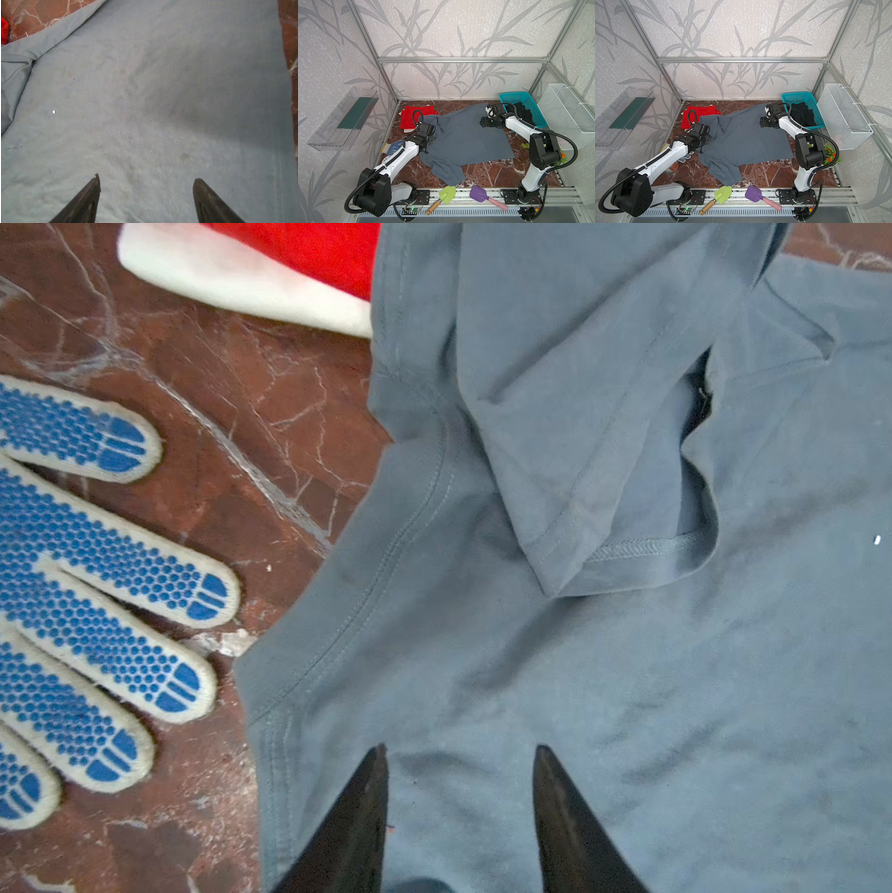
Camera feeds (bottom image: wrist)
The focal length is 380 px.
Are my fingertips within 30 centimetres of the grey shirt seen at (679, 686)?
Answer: yes
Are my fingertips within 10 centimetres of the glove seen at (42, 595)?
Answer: no
